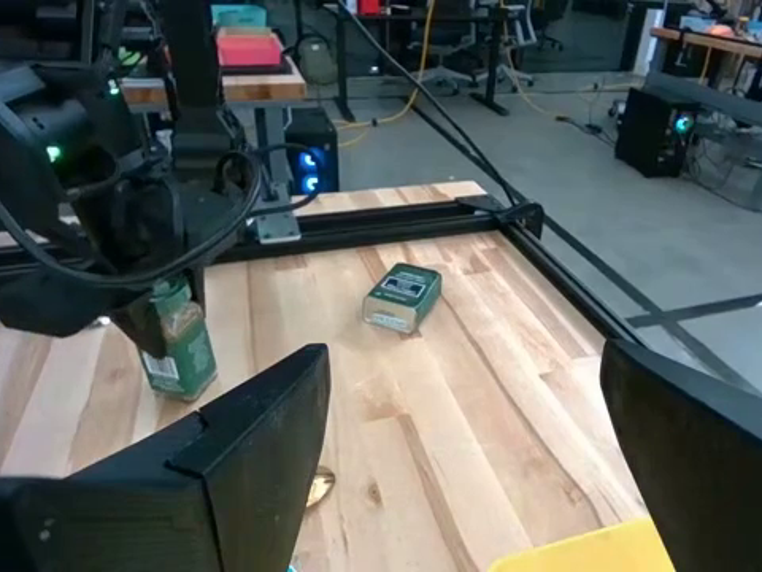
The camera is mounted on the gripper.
Which image half, left or right, should the arm drop a lid in so it shares a side with the green-lidded jar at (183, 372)?
left
If I flick the green-lidded jar sideways toward whichever left-or-right border of the image is farthest, does it go right or left?
right
